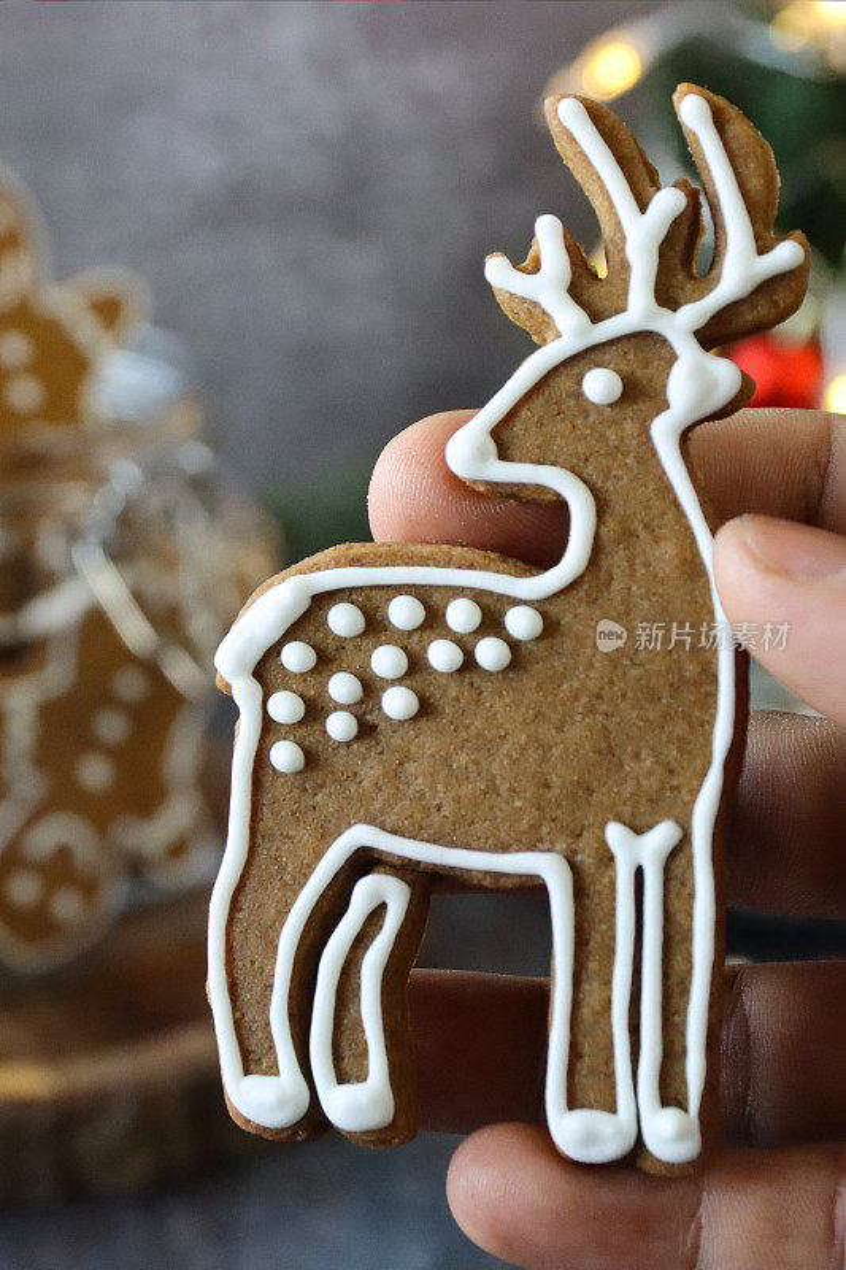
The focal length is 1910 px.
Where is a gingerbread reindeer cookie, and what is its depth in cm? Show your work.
Position in the image: (518, 696)
Opposite edges: (383, 1140), (700, 92)
Apparent size = sqrt((700 - 383)^2 + (1140 - 92)^2) = 1095 px
True size: about 12.5 cm
Depth = focal length * true size / apparent size = 1910 * 12.5 / 1095 = 21.8 cm
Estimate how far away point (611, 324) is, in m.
0.217
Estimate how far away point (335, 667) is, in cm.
22.0
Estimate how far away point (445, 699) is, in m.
0.219
